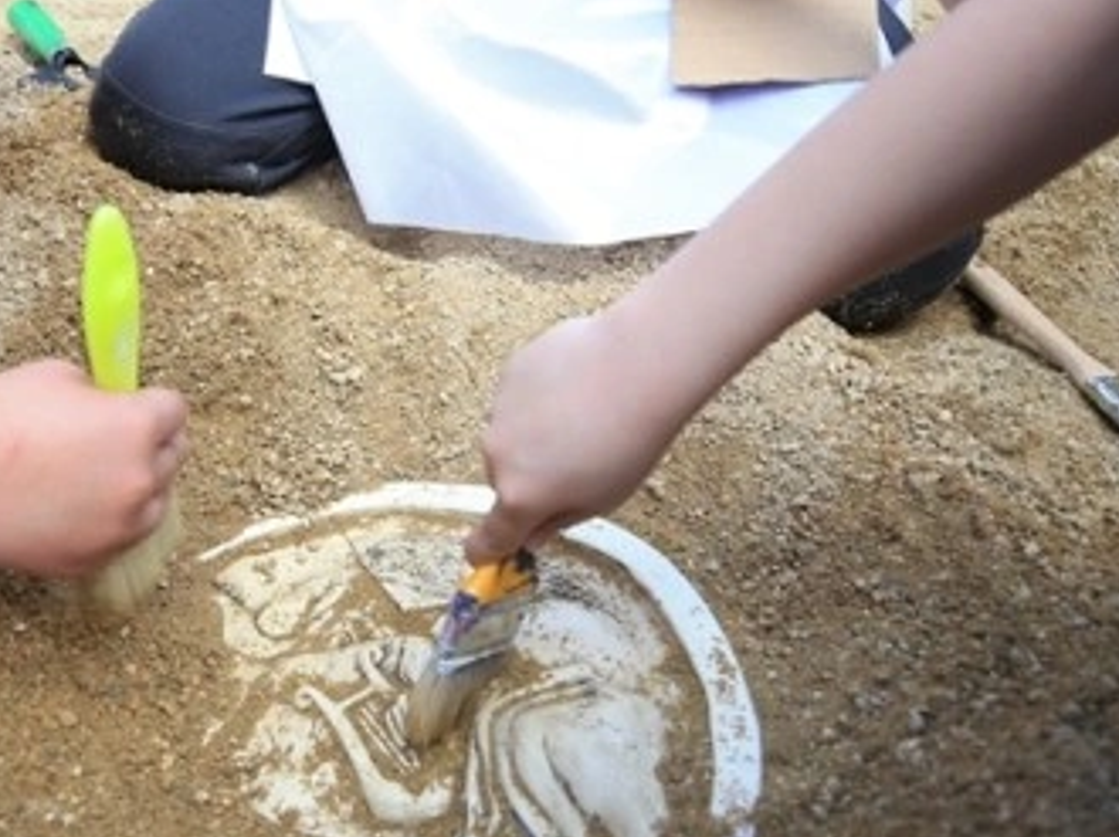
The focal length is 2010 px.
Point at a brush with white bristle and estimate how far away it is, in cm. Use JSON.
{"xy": [1107, 388], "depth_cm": 104.2}
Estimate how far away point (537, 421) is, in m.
0.728
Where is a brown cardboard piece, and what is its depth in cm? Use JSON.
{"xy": [774, 25], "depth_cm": 112.9}
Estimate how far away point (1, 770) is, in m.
0.814
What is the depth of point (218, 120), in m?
1.140
